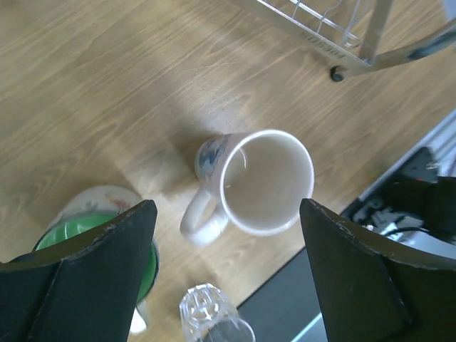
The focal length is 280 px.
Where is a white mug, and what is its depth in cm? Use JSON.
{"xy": [238, 174], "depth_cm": 37.9}
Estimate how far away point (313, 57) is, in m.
0.394
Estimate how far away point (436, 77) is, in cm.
48.0
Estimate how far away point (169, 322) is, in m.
0.375
